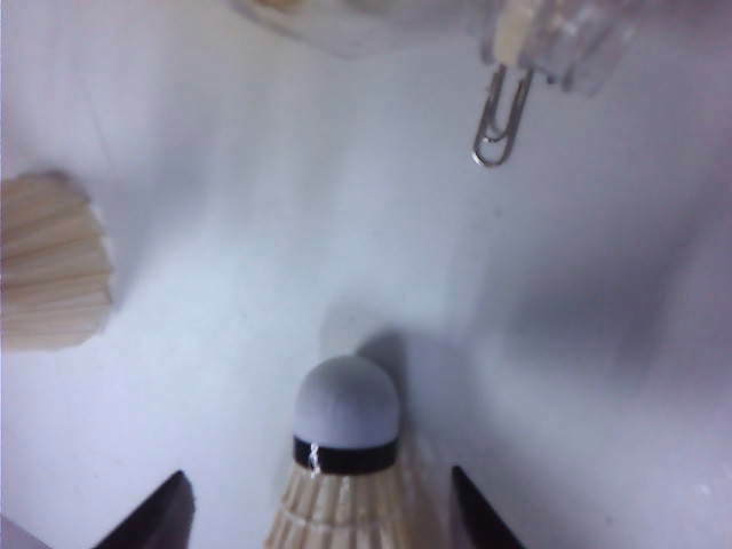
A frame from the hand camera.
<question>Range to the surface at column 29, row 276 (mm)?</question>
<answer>146 millimeters.</answer>
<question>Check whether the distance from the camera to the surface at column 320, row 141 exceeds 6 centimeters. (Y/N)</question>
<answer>Y.</answer>
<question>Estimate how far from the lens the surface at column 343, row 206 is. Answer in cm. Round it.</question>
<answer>14 centimeters.</answer>
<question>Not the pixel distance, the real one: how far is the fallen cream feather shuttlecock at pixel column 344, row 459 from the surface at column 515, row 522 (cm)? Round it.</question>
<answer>5 centimeters.</answer>
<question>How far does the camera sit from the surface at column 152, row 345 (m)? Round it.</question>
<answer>0.18 meters.</answer>
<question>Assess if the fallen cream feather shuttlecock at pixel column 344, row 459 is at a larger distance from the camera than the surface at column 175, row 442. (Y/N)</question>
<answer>N.</answer>
